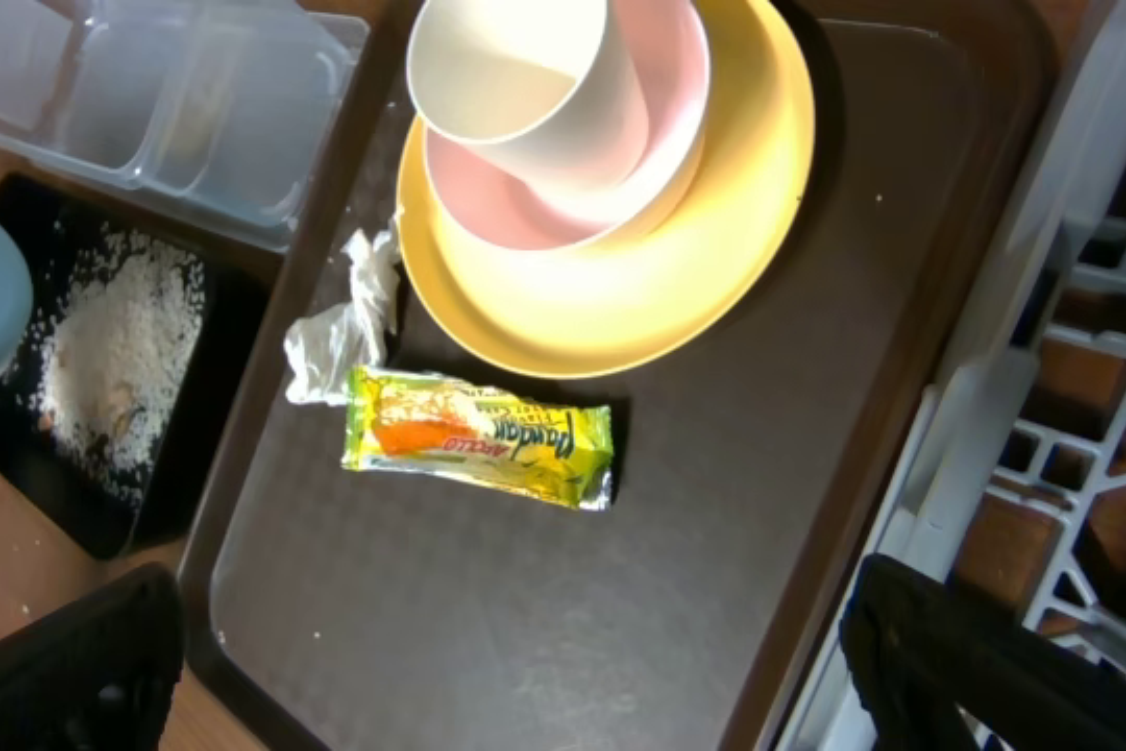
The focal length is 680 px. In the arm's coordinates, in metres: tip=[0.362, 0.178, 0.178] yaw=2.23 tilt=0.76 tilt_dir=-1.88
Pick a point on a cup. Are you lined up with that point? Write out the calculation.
Cup: pixel (507, 76)
Where the gripper would land if it went straight down: (735, 543)
Offset right in the picture ~ -0.052 m
Offset up in the picture ~ 0.158 m
Picture right, in the arm's axes = (cos(yaw), sin(yaw)) = (cos(2.23), sin(2.23)) = (-0.612, 0.790)
Picture up, in the arm's axes = (-sin(yaw), cos(yaw)) = (-0.790, -0.612)
Move = offset right * picture right + offset up * picture up = -0.052 * (-0.612, 0.790) + 0.158 * (-0.790, -0.612) = (-0.093, -0.138) m
Goal = tip + move = (0.362, 0.178) + (-0.093, -0.138) = (0.269, 0.040) m
Distance to move = sqrt((-0.093)**2 + (-0.138)**2) = 0.166 m
Lined up (within 0.02 m)? 0.166 >= 0.02, so no
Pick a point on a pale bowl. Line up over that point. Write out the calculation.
Pale bowl: pixel (645, 144)
Where the gripper would land if it went straight down: (735, 543)
Offset right in the picture ~ -0.018 m
Offset up in the picture ~ 0.147 m
Picture right, in the arm's axes = (cos(yaw), sin(yaw)) = (cos(2.23), sin(2.23)) = (-0.612, 0.790)
Picture up, in the arm's axes = (-sin(yaw), cos(yaw)) = (-0.790, -0.612)
Move = offset right * picture right + offset up * picture up = -0.018 * (-0.612, 0.790) + 0.147 * (-0.790, -0.612) = (-0.105, -0.104) m
Goal = tip + move = (0.362, 0.178) + (-0.105, -0.104) = (0.257, 0.074) m
Distance to move = sqrt((-0.105)**2 + (-0.104)**2) = 0.148 m
Already lined up (within 0.02 m)? 0.148 >= 0.02, so no
